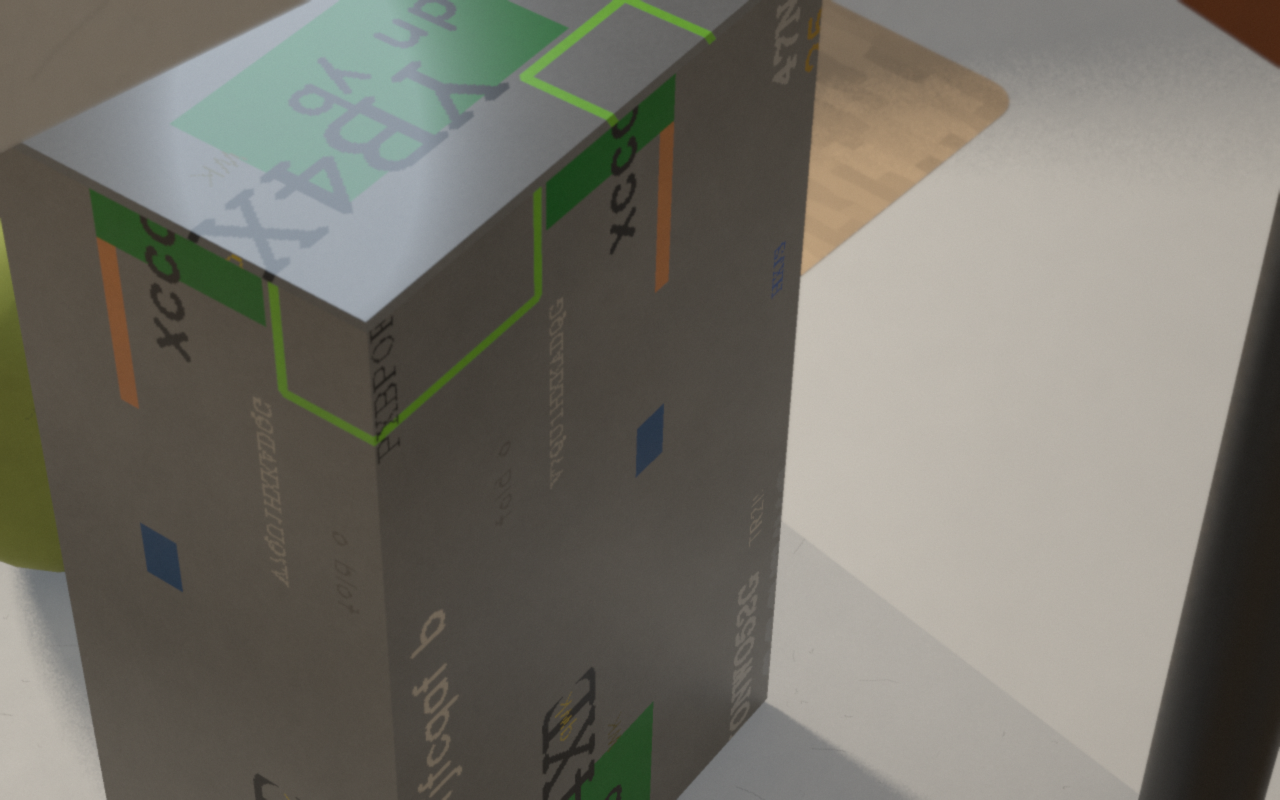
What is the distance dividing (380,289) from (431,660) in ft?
0.218

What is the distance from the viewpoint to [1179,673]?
0.438 m

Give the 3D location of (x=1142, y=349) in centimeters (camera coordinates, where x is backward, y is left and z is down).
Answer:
(-97.6, -17.7, -1.8)

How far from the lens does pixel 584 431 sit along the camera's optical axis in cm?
38.1

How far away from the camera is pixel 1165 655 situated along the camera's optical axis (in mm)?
873

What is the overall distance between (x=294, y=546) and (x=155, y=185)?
5.2 centimetres

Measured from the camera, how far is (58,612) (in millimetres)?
503

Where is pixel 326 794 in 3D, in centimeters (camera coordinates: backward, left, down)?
(-39.3, 4.4, 5.6)

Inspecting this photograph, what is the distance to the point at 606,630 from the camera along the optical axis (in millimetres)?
417

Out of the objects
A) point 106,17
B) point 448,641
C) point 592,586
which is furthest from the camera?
point 592,586

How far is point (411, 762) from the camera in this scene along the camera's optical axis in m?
0.380

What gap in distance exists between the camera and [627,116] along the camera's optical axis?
1.156 feet

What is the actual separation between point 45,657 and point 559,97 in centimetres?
19.1

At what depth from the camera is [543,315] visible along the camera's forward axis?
35.6 centimetres

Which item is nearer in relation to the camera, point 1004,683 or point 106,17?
point 106,17

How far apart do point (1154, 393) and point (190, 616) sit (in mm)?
622

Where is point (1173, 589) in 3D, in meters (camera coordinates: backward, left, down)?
(-0.893, -0.172, 0.061)

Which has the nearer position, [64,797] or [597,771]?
[597,771]

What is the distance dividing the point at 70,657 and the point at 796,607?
131 mm

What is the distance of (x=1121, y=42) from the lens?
1.107 m

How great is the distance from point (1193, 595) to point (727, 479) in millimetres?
74

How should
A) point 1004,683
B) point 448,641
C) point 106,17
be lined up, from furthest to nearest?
point 1004,683, point 448,641, point 106,17
